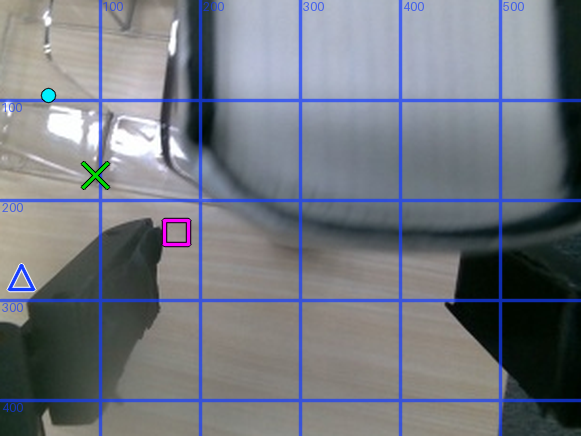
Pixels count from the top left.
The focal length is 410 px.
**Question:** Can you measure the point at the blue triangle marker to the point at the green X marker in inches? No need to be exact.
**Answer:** 3 inches

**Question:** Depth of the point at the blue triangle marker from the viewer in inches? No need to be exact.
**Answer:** 10 inches

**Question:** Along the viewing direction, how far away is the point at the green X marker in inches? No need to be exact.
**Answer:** 10 inches

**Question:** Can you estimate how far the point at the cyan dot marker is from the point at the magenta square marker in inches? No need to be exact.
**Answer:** 5 inches

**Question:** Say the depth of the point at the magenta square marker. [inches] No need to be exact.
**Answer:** 10 inches

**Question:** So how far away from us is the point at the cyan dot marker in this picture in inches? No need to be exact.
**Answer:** 10 inches

